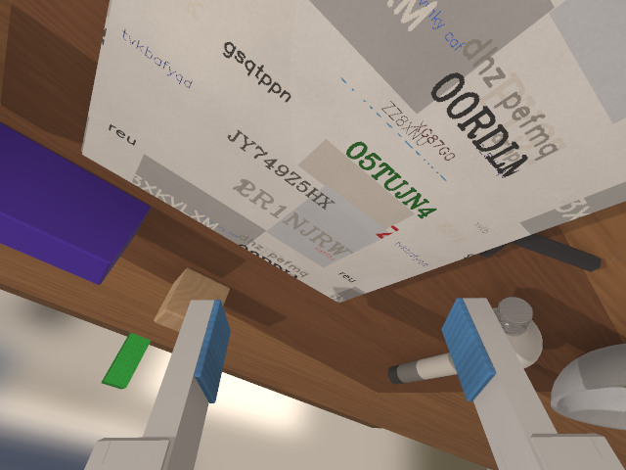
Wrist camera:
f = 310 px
Prompt: Estimate the true distance between the bulb seen at column 518, row 330 and the hex key seen at column 553, row 251.
Response: The distance is about 0.044 meters.

Prompt: The bulb seen at column 518, row 330 and the book seen at column 365, row 124: which of them is farther from the lens?
Response: The bulb is further away.

Prompt: Tell me if the spot at pixel column 89, row 92 is beyond 0.08 meters from the camera. Reply YES or NO.
Response: YES

Prompt: So how far away from us is the block seen at column 186, row 292 in this picture?
Response: Looks like 0.200 meters.

Prompt: For this photo, is the spot at pixel column 187, row 223 or the spot at pixel column 5, row 40 closer to the camera?
Response: It's the spot at pixel column 5, row 40.

Prompt: In this image, is the hex key seen at column 553, row 251 over 0.06 meters away from the camera? Reply YES or NO.
Response: YES

Prompt: What's the camera depth reading for the spot at pixel column 517, row 132?
Response: 0.083 meters from the camera.

